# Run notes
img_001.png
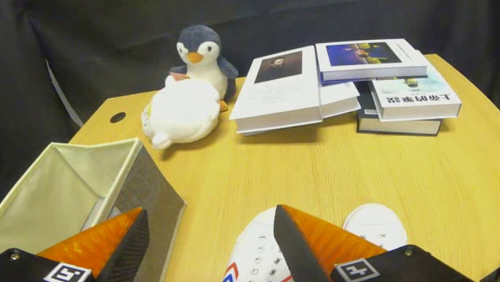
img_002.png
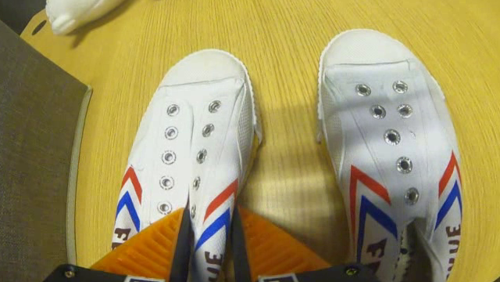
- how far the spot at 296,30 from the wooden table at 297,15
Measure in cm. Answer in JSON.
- {"result_cm": 2.6}
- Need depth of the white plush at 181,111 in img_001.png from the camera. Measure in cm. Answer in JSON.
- {"result_cm": 48.7}
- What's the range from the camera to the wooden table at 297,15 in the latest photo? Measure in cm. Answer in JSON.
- {"result_cm": 22.9}
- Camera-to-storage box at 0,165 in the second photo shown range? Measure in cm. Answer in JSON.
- {"result_cm": 13.0}
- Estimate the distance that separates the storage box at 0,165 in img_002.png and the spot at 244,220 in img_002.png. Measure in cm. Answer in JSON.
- {"result_cm": 19.3}
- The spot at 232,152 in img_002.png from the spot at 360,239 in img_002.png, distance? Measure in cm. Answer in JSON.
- {"result_cm": 8.8}
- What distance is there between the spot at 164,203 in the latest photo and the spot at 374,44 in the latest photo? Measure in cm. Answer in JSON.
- {"result_cm": 18.1}
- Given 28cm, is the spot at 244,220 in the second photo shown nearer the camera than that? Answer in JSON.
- {"result": true}
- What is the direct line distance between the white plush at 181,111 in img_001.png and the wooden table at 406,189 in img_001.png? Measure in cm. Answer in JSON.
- {"result_cm": 43.6}
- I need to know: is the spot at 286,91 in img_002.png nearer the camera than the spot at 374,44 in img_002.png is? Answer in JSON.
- {"result": false}
